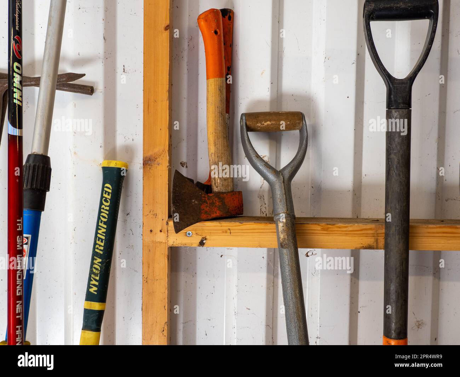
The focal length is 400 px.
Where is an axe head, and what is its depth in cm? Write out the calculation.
Location: (201, 203)
Endpoints: (172, 201), (242, 206)
Size in pixels = √((242 − 172)² + (206 − 201)²) = 70 px
Actual size ≈ 12.2 cm
Depth = focal length × actual size ÷ size in pixels = 400 × 12.2 ÷ 70 = 69.7 cm
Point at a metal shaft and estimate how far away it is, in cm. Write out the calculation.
Location: (396, 224)
Endpoints: (396, 338), (400, 108)
Size in pixels = √((400 − 396)² + (338 − 108)²) = 230 px
Actual size ≈ 37.9 cm
Depth = focal length × actual size ÷ size in pixels = 400 × 37.9 ÷ 230 = 65.9 cm
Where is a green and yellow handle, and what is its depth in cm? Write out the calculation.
Location: (102, 250)
Endpoints: (88, 344), (116, 161)
Size in pixels = √((116 − 88)² + (344 − 161)²) = 185 px
Actual size ≈ 34.0 cm
Depth = focal length × actual size ÷ size in pixels = 400 × 34.0 ÷ 185 = 73.5 cm
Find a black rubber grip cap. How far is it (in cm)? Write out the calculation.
Location: (37, 172)
Endpoints: (36, 189), (38, 154)
Size in pixels = √((38 − 36)² + (189 − 154)²) = 35 px
Actual size ≈ 5.4 cm
Depth = focal length × actual size ÷ size in pixels = 400 × 5.4 ÷ 35 = 61.7 cm
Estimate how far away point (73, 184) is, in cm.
79.1
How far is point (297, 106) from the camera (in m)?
0.772
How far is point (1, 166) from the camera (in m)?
0.795
